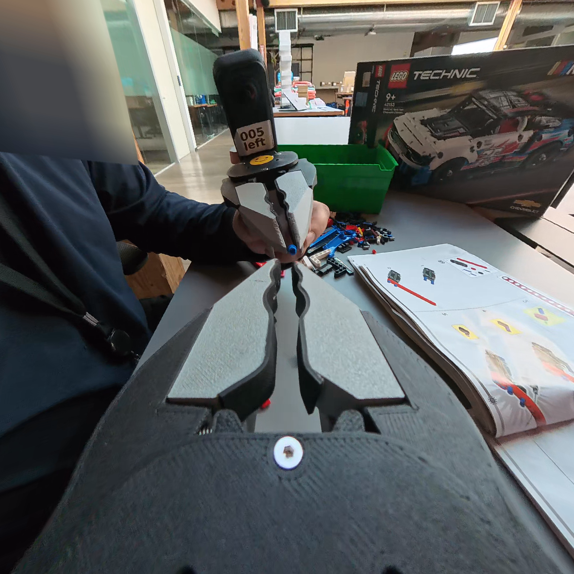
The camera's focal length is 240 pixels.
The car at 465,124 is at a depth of 50.1 centimeters.
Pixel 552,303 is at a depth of 28.1 centimeters.
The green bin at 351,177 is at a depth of 48.3 centimeters.
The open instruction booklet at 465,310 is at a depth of 27.8 centimeters.
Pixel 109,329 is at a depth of 26.4 centimeters.
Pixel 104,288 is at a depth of 26.6 centimeters.
